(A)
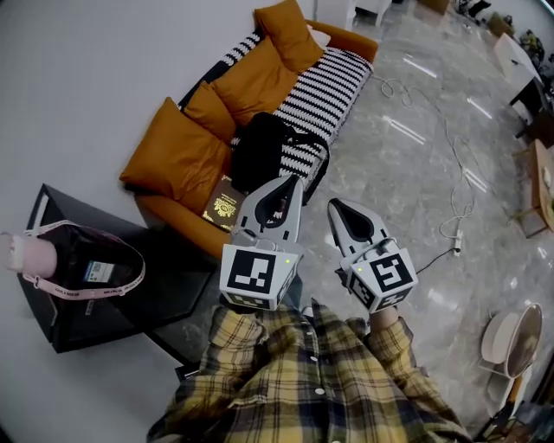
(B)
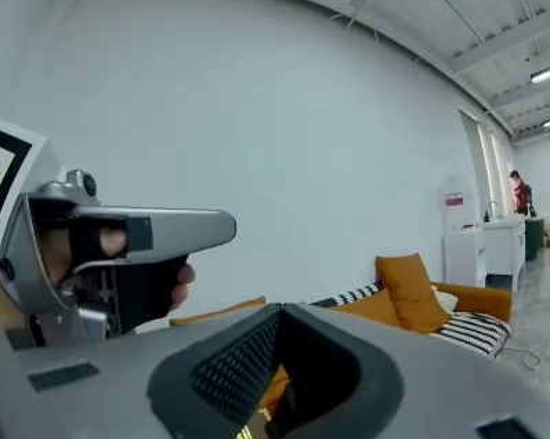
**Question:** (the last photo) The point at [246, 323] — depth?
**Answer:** approximately 0.094 m

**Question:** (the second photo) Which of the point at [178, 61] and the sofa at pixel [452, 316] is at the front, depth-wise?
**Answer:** the point at [178, 61]

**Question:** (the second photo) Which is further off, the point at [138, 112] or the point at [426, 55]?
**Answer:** the point at [426, 55]

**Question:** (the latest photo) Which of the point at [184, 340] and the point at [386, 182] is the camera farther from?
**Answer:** the point at [386, 182]

